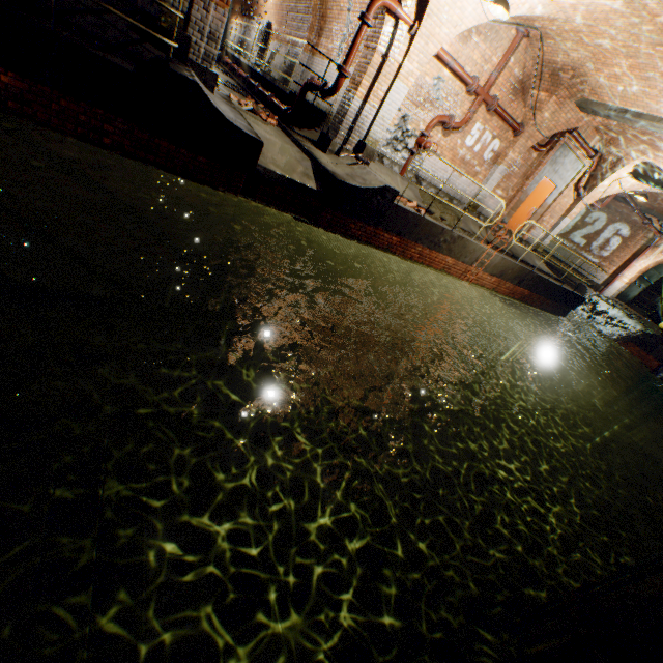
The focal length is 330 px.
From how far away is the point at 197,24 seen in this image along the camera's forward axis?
635cm

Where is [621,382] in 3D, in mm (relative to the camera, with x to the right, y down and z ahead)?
(15312, 2712, 17531)

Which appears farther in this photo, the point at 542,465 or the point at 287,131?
the point at 542,465

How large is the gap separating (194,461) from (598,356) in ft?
69.8

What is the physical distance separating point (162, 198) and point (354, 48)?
18.0 feet

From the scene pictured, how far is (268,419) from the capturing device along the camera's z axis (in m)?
7.93

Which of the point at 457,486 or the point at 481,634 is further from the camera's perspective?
the point at 457,486

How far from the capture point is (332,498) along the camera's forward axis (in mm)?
7234

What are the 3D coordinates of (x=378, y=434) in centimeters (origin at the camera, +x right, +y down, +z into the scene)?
(135, 296, 951)

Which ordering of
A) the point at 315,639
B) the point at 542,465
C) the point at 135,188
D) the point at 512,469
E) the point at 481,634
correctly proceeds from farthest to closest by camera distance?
1. the point at 542,465
2. the point at 512,469
3. the point at 481,634
4. the point at 135,188
5. the point at 315,639

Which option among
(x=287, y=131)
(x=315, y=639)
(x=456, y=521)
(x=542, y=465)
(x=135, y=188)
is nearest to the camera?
(x=315, y=639)

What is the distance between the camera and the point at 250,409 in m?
7.73

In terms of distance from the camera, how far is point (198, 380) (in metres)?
7.54

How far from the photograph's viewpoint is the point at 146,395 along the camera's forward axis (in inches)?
265

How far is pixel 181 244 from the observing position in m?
6.91

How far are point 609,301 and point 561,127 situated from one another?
14.9 m

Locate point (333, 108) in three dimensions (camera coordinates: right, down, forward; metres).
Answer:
(0.05, -7.10, 10.55)

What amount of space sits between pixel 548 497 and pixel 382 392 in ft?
22.6

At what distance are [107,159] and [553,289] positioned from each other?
50.0 ft

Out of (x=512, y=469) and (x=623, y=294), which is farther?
(x=623, y=294)

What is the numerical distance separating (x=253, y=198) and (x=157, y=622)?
7.25m

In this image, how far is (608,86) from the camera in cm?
823

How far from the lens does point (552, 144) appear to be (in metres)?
11.5
